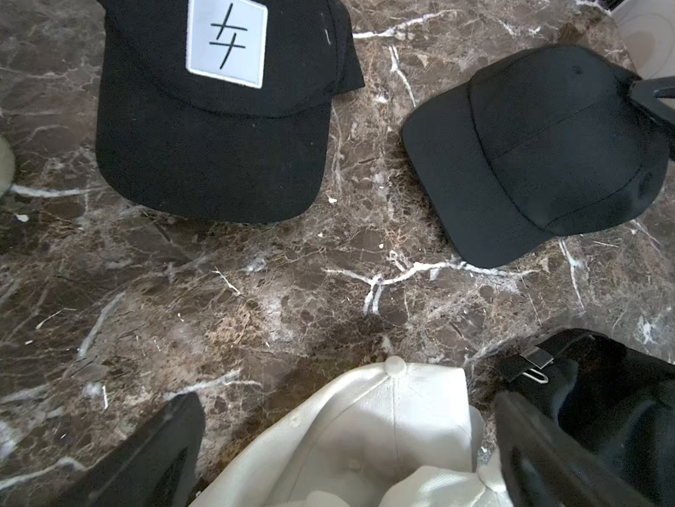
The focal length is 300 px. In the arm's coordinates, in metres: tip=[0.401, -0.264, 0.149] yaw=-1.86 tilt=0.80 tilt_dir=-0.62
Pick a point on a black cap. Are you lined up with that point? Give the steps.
Black cap: pixel (231, 60)
Going straight down, the gripper lands at: (287, 362)
Gap right in the image ≈ -0.055 m
Gap up in the image ≈ 0.185 m
Image right, in the arm's axes = (cos(yaw), sin(yaw)) = (cos(-1.86), sin(-1.86)) = (-0.285, -0.958)
Image up, in the arm's axes = (-sin(yaw), cos(yaw)) = (0.958, -0.285)
Move = gap right × image right + gap up × image up = -0.055 × (-0.285, -0.958) + 0.185 × (0.958, -0.285) = (0.193, 0.000) m
Target = tip + move = (0.401, -0.264) + (0.193, 0.000) = (0.594, -0.264) m
Length of the move = √(0.193² + 0.000²) = 0.193 m
Lined up (within 0.02 m)? 0.193 ≥ 0.02, so no
